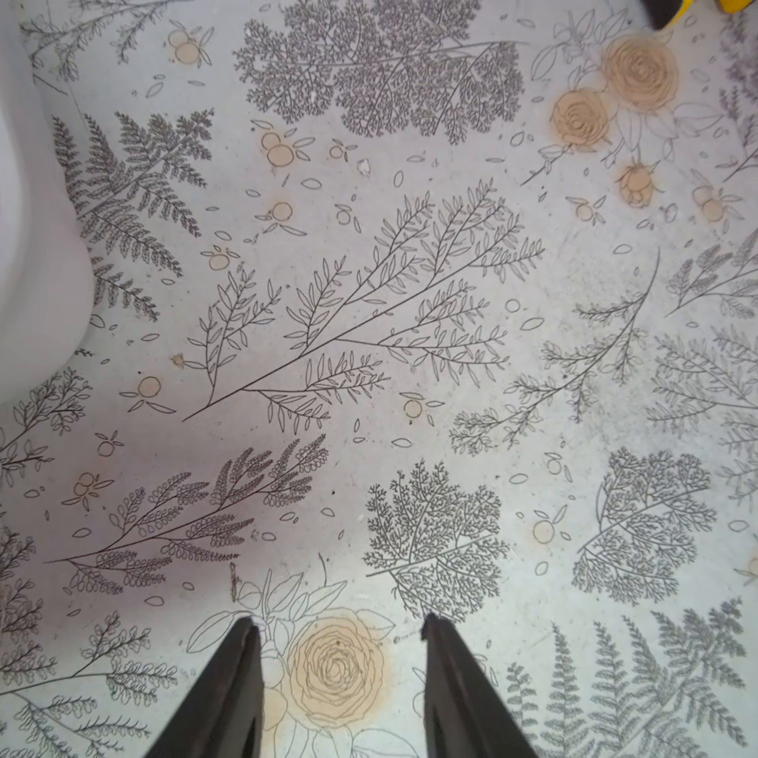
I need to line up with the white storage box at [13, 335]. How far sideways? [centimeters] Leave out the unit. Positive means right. -9.6
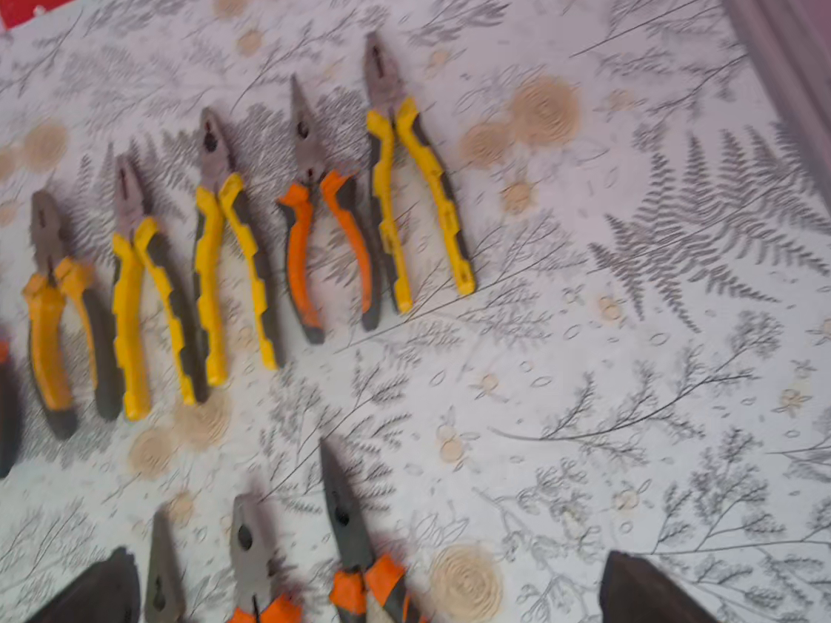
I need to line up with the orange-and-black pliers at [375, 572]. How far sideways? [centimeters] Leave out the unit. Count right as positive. 0.5
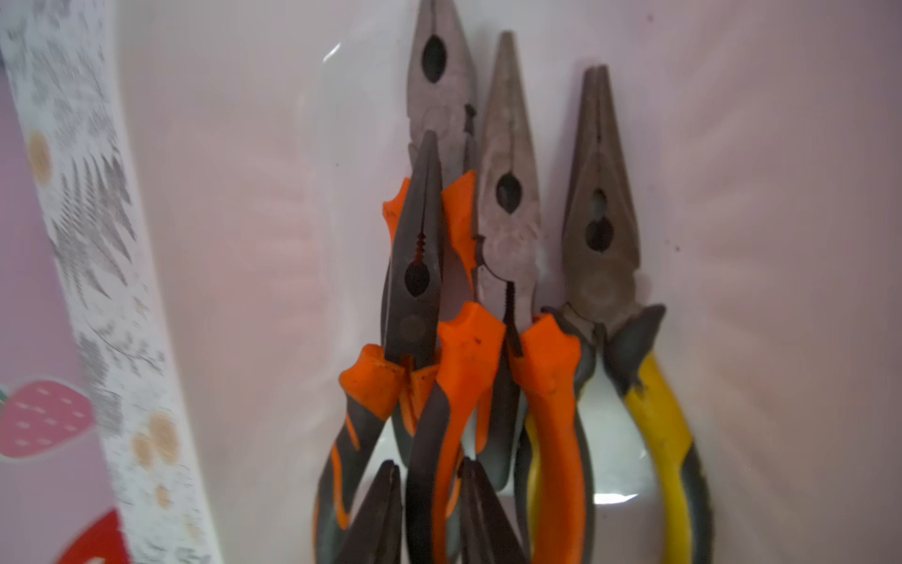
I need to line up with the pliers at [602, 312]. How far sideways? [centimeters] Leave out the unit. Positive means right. 4.6
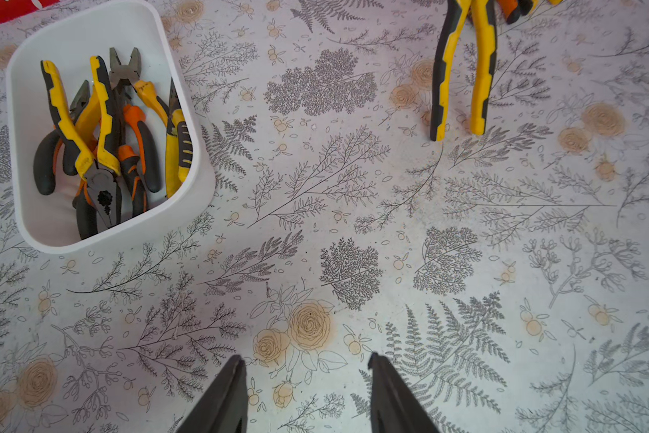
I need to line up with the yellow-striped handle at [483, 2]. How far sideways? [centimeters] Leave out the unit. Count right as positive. 12.0
